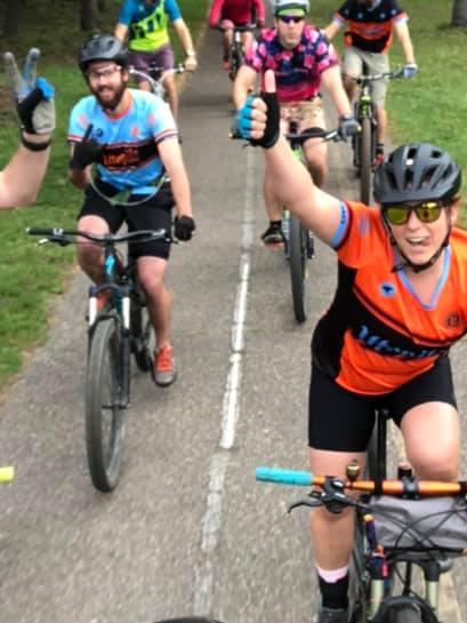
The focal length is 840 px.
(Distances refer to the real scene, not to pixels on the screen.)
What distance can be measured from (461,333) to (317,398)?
1.87 ft

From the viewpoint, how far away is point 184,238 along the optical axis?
4749 millimetres

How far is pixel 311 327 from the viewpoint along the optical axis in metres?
6.48

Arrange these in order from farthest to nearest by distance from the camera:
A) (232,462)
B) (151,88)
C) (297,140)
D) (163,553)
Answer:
(151,88), (297,140), (232,462), (163,553)

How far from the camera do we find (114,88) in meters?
4.87

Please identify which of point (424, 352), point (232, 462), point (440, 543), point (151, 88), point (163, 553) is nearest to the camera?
point (440, 543)

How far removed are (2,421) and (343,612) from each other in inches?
115

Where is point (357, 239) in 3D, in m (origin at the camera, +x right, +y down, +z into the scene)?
(0.43, -0.25, 2.88)

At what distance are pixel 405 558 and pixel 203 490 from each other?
2252 millimetres

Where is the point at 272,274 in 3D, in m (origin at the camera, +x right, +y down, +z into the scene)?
(0.35, -0.32, 7.48)

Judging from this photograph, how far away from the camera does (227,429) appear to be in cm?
516

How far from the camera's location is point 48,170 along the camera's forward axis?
1066cm

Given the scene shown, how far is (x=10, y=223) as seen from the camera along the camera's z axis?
30.0 feet

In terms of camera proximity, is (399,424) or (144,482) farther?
(144,482)

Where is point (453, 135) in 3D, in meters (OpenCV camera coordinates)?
(3.03, -2.41, 11.57)

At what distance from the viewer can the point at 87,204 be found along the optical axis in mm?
5343

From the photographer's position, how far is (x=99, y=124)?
5.18 metres

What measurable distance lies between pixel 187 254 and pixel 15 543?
14.2 feet

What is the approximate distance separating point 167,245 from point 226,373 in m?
1.10

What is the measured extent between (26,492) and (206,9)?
25.3 m

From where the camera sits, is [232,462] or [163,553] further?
[232,462]

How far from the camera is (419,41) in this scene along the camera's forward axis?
19.7 metres

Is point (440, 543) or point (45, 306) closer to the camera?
point (440, 543)
